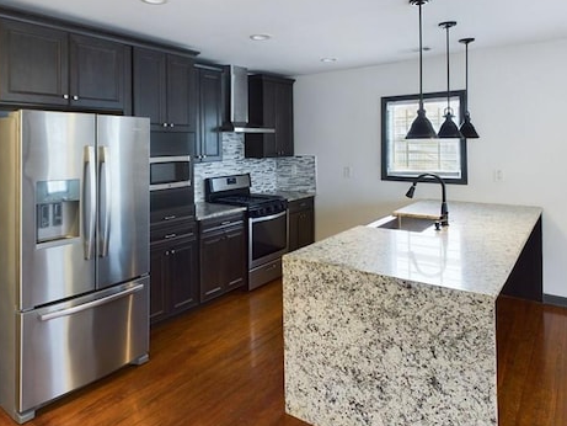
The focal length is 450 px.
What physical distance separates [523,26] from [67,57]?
3.31m

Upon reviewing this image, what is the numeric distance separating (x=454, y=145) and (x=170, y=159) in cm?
284

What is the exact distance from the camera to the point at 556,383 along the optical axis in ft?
9.77

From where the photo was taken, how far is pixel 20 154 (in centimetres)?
228

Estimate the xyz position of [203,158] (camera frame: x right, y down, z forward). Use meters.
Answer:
(-0.81, -0.55, 4.49)

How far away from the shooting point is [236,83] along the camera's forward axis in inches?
189

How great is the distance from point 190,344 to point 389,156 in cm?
298

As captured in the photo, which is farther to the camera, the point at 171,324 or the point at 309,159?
the point at 309,159

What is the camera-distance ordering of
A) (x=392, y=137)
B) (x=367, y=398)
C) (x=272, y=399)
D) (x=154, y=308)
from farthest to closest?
(x=392, y=137)
(x=154, y=308)
(x=272, y=399)
(x=367, y=398)

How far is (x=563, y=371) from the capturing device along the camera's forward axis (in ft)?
10.3

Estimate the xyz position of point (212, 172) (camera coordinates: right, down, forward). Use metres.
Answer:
(-0.80, -0.45, 5.01)

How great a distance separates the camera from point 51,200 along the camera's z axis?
246 centimetres

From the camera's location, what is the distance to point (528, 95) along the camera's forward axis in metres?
4.29

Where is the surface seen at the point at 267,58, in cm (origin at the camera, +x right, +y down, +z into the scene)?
(-17, -151, 446)

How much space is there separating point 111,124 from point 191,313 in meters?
1.97

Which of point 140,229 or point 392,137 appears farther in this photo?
point 392,137

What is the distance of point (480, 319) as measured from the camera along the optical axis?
1.93 m

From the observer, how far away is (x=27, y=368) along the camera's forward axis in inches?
93.9

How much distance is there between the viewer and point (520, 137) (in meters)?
4.36

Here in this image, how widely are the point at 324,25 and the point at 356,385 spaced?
7.99ft

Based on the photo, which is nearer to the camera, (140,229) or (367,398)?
(367,398)

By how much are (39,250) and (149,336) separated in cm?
119

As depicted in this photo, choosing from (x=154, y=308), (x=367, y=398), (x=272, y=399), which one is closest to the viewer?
(x=367, y=398)
